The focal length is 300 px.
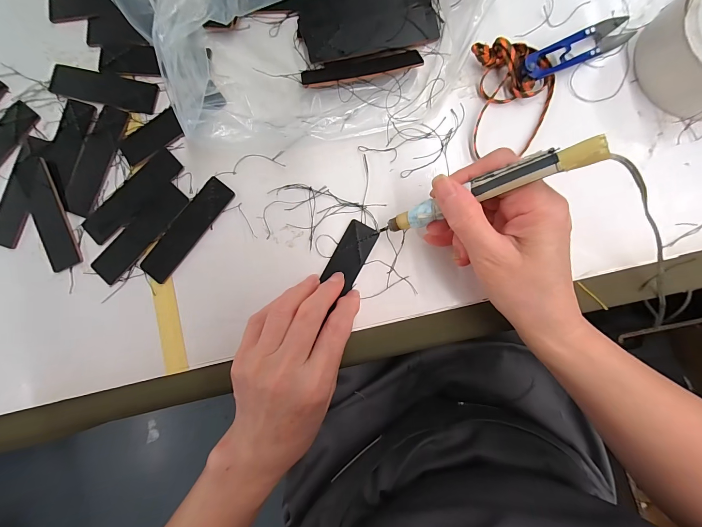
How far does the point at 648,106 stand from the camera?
23.0cm

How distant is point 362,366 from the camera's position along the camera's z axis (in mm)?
336

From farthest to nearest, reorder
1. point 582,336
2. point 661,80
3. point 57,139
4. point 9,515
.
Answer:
1. point 9,515
2. point 57,139
3. point 661,80
4. point 582,336

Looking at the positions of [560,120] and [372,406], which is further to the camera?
[372,406]

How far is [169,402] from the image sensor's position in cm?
25.7

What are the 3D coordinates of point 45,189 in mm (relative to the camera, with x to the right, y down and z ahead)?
(-256, -62, 253)

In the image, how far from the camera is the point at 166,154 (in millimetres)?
247

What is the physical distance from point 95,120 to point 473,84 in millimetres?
313

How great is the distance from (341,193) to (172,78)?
0.434 ft

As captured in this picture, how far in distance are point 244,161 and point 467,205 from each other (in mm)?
177

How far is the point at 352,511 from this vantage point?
0.945ft

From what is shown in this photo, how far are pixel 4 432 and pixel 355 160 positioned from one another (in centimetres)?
35.5

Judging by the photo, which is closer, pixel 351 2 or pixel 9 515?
pixel 351 2

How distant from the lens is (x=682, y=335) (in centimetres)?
75.5

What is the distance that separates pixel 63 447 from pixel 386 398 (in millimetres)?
1240

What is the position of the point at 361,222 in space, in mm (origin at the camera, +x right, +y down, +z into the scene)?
(9, -32, 236)

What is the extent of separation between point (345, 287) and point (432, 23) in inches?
8.55

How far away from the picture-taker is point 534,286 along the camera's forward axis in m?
0.169

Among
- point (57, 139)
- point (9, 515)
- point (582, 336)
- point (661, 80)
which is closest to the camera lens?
point (582, 336)

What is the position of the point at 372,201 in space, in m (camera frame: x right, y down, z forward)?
(0.017, -0.049, 0.237)

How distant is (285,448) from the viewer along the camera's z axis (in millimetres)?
199

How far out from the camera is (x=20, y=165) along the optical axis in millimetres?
255

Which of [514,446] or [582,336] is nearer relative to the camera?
[582,336]
